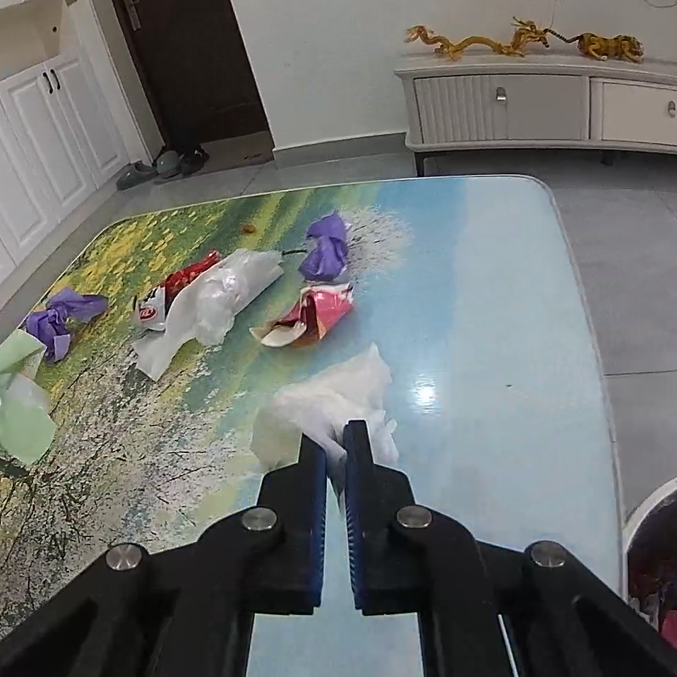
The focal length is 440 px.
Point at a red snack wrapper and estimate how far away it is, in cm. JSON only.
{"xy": [321, 304], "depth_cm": 28.3}
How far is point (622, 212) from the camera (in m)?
1.081
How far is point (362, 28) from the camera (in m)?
1.335
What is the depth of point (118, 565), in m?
0.061
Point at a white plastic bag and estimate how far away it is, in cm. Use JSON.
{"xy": [203, 310], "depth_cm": 31.0}
